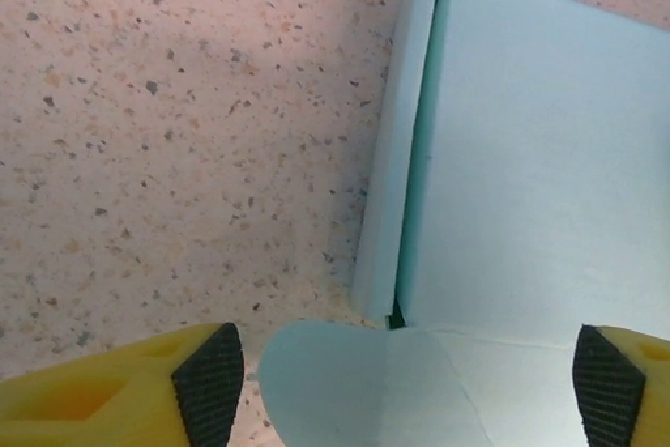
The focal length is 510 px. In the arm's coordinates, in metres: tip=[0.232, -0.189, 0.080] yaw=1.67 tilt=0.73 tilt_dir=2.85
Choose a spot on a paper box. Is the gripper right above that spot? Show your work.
Paper box: pixel (571, 147)
Where the gripper would land: (337, 316)
Error right in the picture ≈ 0.061 m
Error up in the picture ≈ 0.049 m
Picture right, in the arm's axes = (cos(yaw), sin(yaw)) = (cos(1.67), sin(1.67)) = (-0.099, 0.995)
Picture up, in the arm's axes = (-sin(yaw), cos(yaw)) = (-0.995, -0.099)
Move = error right × picture right + error up × picture up = 0.061 × (-0.099, 0.995) + 0.049 × (-0.995, -0.099) = (-0.055, 0.056) m
Goal = tip + move = (0.232, -0.189) + (-0.055, 0.056) = (0.177, -0.133) m
Length of the move = √((-0.055)² + 0.056²) = 0.078 m
Lined up (within 0.02 m)? 0.078 ≥ 0.02, so no
